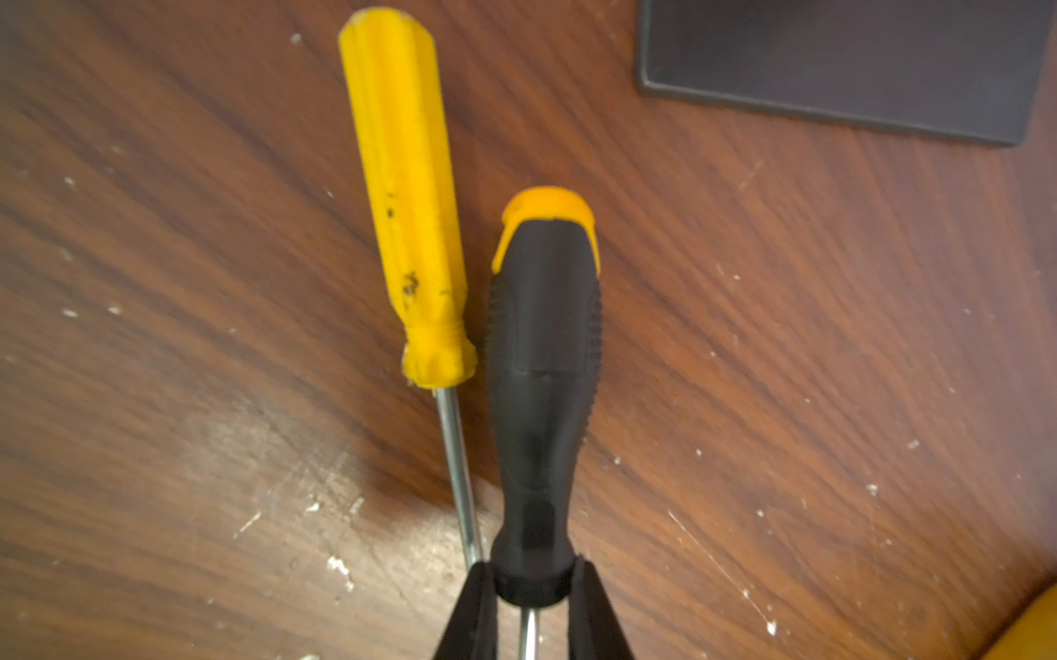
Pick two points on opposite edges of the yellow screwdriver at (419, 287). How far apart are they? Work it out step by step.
True size ≈ 1.7 cm
Edge pixels: (388, 294), (466, 279)
Apparent size = √((466 − 388)² + (294 − 279)²) = 79 px
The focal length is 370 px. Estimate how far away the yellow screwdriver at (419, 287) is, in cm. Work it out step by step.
Distance = focal length × true size ÷ apparent size = 370 × 1.7 ÷ 79 = 8.0 cm
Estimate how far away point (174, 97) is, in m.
0.077
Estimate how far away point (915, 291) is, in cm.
13.7
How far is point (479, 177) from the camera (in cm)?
9.4
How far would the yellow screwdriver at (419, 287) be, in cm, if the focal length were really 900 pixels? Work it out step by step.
Distance = focal length × true size ÷ apparent size = 900 × 1.7 ÷ 79 = 19.4 cm
